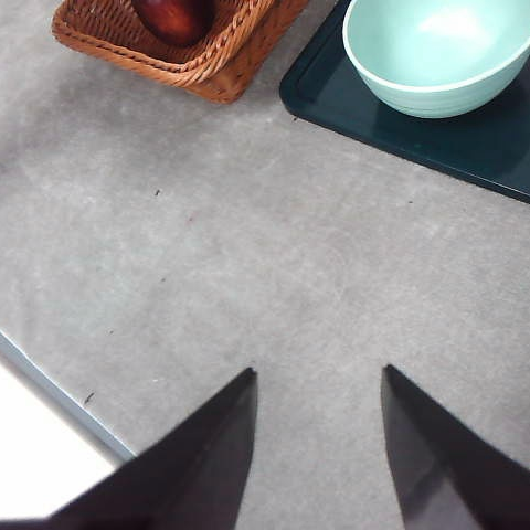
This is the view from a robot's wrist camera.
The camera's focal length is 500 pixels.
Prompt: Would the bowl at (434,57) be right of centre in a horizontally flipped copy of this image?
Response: No.

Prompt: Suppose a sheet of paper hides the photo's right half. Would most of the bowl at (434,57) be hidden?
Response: Yes.

